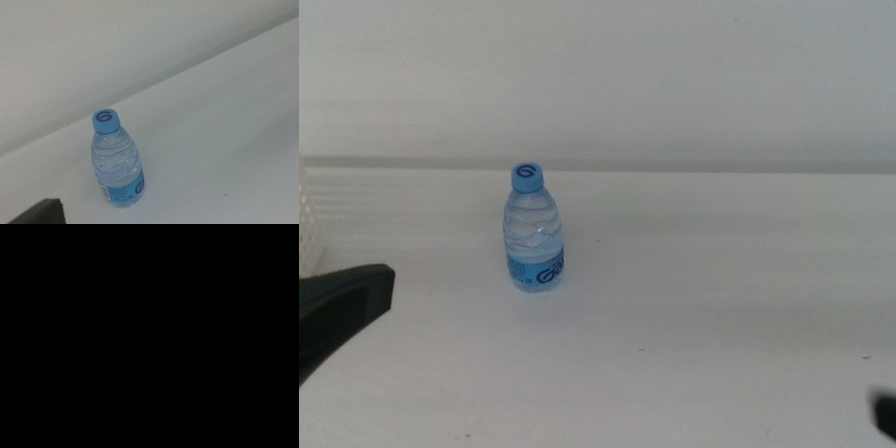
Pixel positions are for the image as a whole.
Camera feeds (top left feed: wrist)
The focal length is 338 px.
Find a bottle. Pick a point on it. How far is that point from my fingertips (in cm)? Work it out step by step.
Where the fingertips would meet: pixel (198, 217), depth ≈ 11.9 cm
Bottle: pixel (117, 160), depth ≈ 42.8 cm
Forward = object depth - fingertip depth = 42.8 - 11.9 = 30.9 cm
Right of the fingertips ≈ -9.2 cm
Down from the fingertips ≈ 0.2 cm
Distance = √(forward² + right² + down²) = √(30.9² + (-9.2)² + 0.2²) = 32.2 cm
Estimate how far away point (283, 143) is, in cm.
56.1
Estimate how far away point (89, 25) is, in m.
0.585
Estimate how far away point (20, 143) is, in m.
0.639
